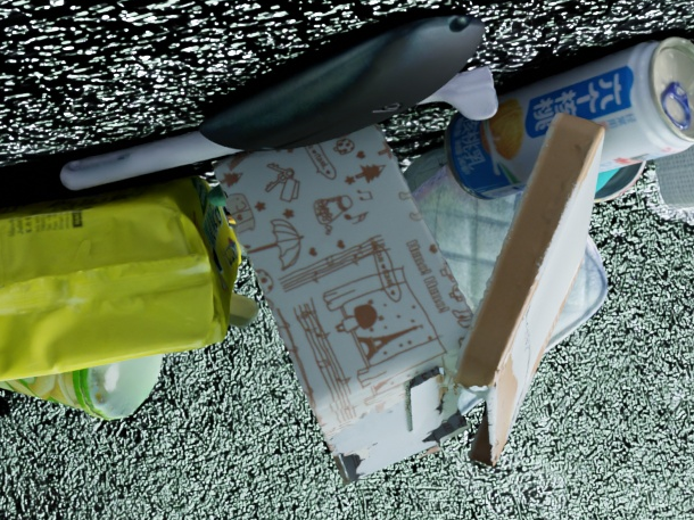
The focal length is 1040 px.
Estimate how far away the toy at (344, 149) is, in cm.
56.1
